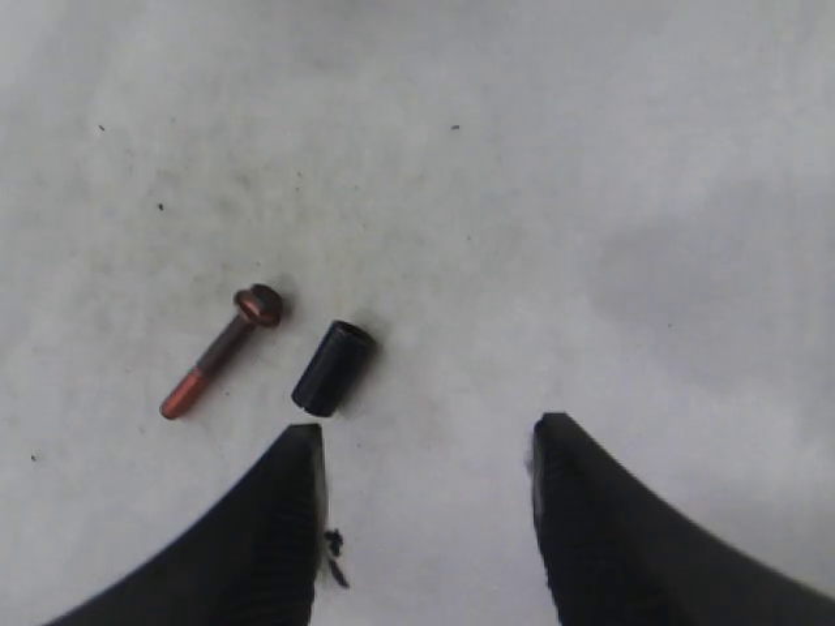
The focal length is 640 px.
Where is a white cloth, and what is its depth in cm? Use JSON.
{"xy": [587, 157], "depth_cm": 20.4}
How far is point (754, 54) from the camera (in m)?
0.188
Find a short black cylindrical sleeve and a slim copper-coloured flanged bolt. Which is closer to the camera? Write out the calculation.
Short black cylindrical sleeve: pixel (332, 367), depth: about 21.8 cm
Slim copper-coloured flanged bolt: pixel (223, 354), depth: about 24.6 cm
Depths: 21.8 < 24.6
Closer: short black cylindrical sleeve
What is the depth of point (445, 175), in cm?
22.0
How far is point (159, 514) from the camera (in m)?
0.257
